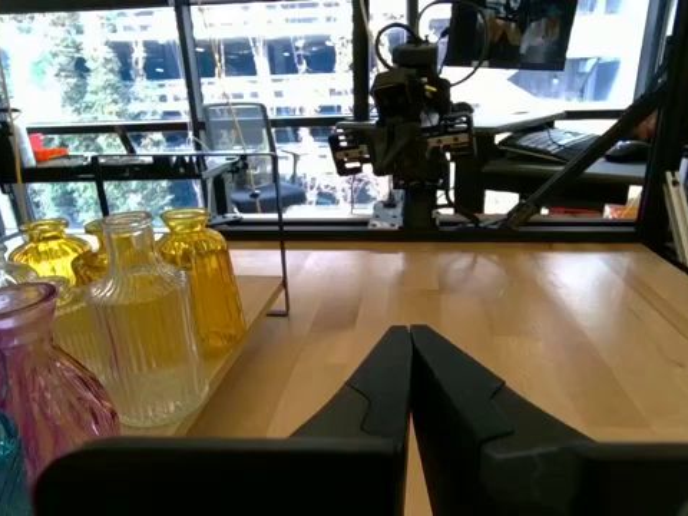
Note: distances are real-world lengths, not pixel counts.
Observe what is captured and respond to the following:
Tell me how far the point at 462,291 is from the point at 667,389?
231 millimetres

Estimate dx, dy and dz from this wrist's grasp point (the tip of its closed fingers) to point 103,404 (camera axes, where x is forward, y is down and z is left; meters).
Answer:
(0.136, 0.056, 0.140)

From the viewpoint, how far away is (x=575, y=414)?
0.339 m

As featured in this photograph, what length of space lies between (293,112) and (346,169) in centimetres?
229.2

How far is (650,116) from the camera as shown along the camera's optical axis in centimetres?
65.7

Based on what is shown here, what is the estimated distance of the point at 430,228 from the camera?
718 millimetres

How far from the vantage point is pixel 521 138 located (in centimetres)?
100.3

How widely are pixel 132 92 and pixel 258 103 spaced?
0.721 meters

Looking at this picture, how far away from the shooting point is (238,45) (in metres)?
2.669

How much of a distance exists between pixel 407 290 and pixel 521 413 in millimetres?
497

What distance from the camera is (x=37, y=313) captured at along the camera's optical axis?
21.4 cm

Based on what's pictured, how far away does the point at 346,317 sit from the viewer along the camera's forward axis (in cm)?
50.1

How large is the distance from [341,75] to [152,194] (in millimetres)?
1248

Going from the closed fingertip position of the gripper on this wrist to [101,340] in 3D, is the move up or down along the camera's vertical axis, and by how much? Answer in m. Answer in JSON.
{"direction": "down", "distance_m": 0.030}

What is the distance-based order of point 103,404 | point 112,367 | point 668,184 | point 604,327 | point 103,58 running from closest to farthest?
point 103,404 < point 112,367 < point 604,327 < point 668,184 < point 103,58

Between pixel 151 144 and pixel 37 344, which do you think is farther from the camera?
pixel 151 144

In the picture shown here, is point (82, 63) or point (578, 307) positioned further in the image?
point (82, 63)

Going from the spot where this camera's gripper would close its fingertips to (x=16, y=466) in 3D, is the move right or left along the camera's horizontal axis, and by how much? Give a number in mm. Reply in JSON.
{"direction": "left", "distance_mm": 137}

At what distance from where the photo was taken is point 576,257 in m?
0.636

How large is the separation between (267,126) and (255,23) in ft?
1.838

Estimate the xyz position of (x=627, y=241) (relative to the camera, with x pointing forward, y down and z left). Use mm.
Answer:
(683, -25, -429)

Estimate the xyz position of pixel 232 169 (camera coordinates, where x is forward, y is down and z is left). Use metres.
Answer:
(2.338, -0.437, 0.550)

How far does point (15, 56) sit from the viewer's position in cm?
269.7

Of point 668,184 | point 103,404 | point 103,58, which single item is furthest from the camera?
point 103,58

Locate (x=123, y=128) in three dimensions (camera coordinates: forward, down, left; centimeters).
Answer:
(265.0, -72.7, 123.2)

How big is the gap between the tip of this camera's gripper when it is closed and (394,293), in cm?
44.5

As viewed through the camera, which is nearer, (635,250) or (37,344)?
(37,344)
